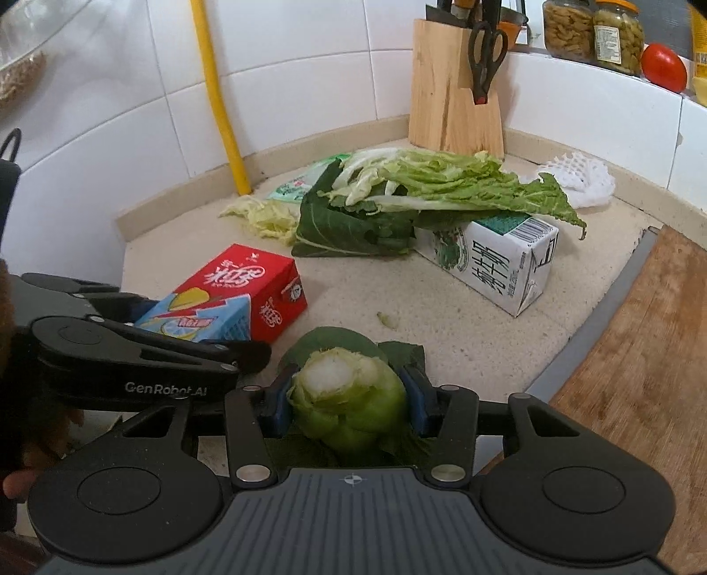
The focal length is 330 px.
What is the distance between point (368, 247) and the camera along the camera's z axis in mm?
251

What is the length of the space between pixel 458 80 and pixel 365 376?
407 millimetres

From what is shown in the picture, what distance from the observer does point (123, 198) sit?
0.36m

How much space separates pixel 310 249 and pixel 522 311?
0.571ft

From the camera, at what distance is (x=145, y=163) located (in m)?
0.36

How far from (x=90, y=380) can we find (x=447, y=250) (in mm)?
221

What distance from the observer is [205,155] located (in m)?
0.40

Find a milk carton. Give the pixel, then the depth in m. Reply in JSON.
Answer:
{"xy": [499, 261], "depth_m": 0.187}

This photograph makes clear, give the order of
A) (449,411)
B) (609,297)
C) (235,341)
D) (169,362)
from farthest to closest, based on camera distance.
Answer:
(609,297) > (235,341) > (169,362) > (449,411)

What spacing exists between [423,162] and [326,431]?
0.20 m

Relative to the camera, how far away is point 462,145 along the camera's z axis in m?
0.40

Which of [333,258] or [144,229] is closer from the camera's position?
[333,258]

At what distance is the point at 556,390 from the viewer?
0.481 feet

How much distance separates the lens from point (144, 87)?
29.9cm

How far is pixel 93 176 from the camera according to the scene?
1.047ft

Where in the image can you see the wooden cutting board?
(640, 353)

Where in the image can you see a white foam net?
(579, 181)

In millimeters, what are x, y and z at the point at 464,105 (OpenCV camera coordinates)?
(145, -254, 362)

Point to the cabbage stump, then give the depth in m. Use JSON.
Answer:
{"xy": [348, 398], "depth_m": 0.099}

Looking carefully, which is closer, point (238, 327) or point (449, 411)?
point (449, 411)

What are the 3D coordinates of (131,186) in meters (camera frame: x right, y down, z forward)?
(-0.309, -0.155, 0.362)
